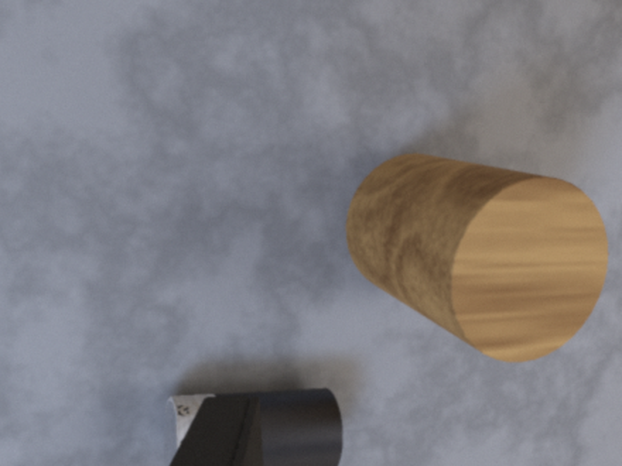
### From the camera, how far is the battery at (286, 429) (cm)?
24.4 cm or so.

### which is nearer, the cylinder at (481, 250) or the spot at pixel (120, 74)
The cylinder at (481, 250) sits closer.

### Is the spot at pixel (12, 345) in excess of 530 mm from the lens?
no

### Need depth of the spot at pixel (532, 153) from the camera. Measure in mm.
It's roughly 292 mm from the lens.

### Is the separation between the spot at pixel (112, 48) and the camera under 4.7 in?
no

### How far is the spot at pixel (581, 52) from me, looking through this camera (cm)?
The camera is 29.1 cm from the spot at pixel (581, 52).

